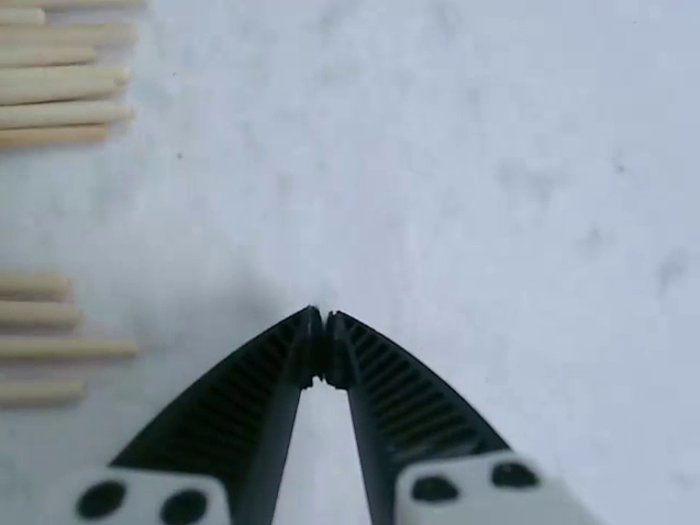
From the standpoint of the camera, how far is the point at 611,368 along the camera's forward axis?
0.16m

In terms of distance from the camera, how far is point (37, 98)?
0.424ft

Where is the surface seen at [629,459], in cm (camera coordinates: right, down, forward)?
(8.6, 6.1, 15.7)

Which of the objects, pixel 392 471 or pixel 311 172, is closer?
pixel 392 471

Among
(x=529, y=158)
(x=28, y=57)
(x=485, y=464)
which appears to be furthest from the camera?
(x=529, y=158)

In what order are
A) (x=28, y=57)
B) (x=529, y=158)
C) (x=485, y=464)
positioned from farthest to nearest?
(x=529, y=158) > (x=28, y=57) > (x=485, y=464)

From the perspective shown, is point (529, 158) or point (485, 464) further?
point (529, 158)

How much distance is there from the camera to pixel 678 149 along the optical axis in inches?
6.74

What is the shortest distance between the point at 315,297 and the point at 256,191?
0.111ft

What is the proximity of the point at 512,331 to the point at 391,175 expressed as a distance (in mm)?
60

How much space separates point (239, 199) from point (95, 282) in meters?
0.04

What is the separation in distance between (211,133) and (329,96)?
0.04m

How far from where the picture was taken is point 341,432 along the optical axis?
13.8 centimetres

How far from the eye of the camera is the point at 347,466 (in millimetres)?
138

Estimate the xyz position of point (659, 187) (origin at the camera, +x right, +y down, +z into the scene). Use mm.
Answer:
(103, -25, 168)

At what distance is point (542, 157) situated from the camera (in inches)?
6.28

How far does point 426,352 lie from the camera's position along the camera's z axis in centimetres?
14.6

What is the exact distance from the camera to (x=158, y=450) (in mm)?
85

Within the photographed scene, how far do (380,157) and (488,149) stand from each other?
35mm

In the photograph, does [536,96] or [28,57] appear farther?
[536,96]

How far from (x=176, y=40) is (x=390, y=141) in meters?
0.07

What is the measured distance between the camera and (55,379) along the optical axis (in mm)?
124

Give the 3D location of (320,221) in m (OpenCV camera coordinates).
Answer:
(-0.008, -0.012, 0.142)
